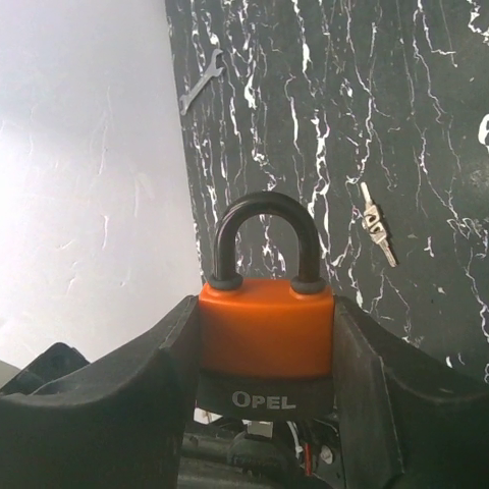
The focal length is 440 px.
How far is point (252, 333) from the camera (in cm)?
13.1
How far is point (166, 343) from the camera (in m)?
0.099
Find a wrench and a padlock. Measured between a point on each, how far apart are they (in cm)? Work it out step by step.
Wrench: pixel (212, 71), depth ≈ 64.6 cm
Padlock: pixel (266, 315), depth ≈ 12.9 cm
Offset in the image plane ≈ 29.3 cm
Depth offset = 64.6 − 12.9 = 51.7 cm
Straight-line distance = √(offset in the image plane² + depth offset²) = √(29.3² + 51.7²) = 59.4 cm
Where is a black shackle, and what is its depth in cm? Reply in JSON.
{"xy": [260, 203], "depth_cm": 12.7}
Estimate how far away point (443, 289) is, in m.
0.341
